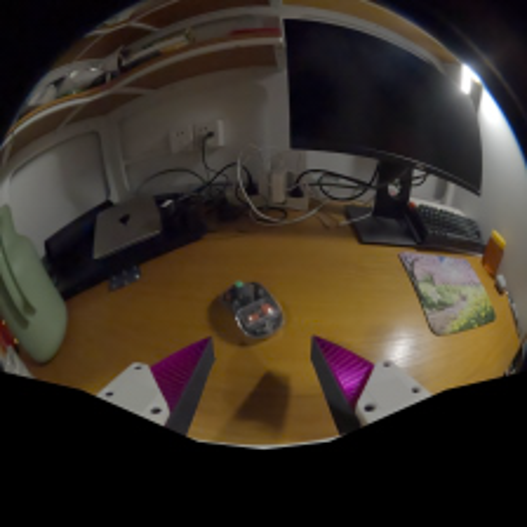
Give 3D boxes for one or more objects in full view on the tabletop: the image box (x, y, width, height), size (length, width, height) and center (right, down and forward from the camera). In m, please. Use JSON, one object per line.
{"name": "clear plastic gadget", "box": [221, 282, 64, 57], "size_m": [0.078, 0.052, 0.031], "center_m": [-0.013, 0.062, 0.257]}

